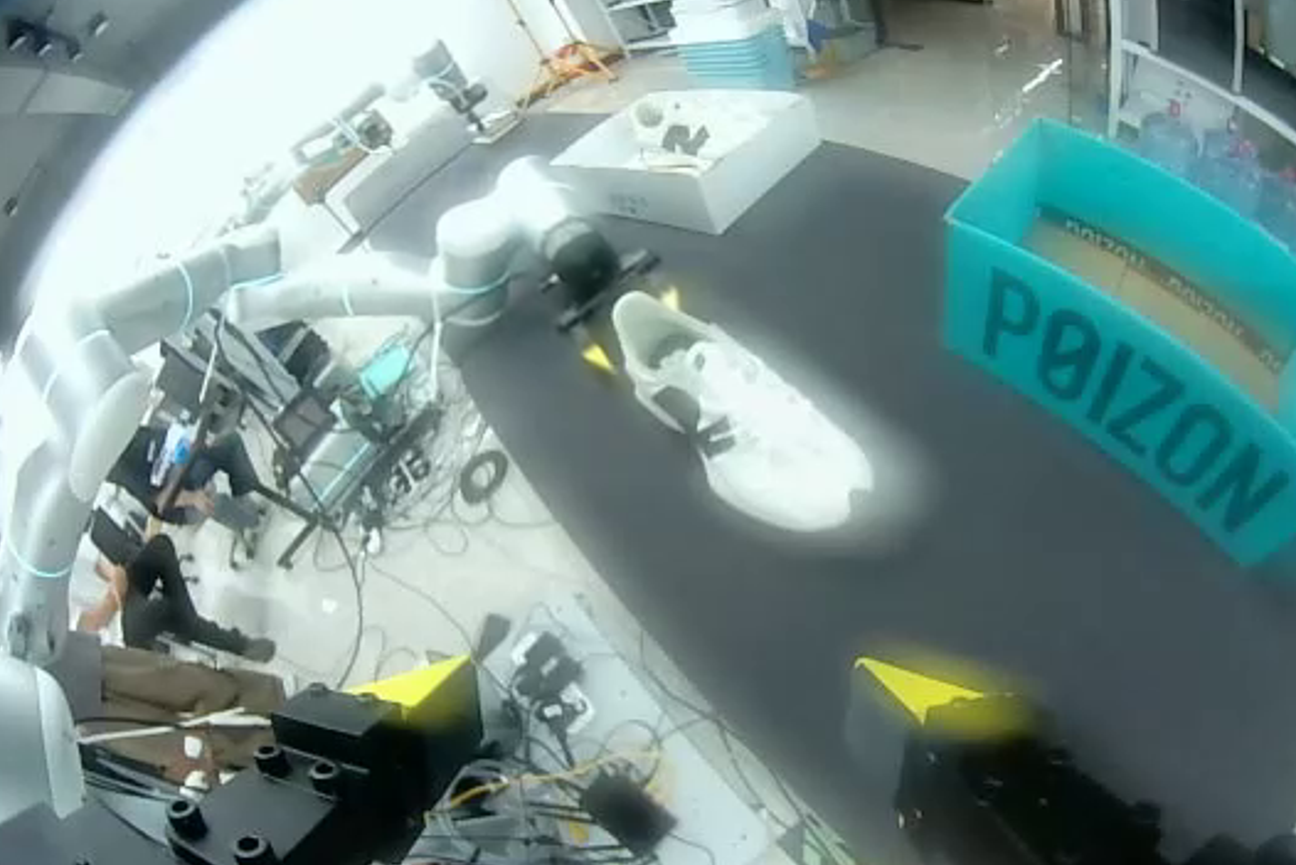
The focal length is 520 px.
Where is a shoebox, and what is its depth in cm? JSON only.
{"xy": [619, 171], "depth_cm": 67.3}
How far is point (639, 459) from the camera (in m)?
0.532
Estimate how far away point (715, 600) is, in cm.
43.5
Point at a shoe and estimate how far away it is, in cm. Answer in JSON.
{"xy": [777, 462], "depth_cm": 40.6}
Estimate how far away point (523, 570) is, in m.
1.478
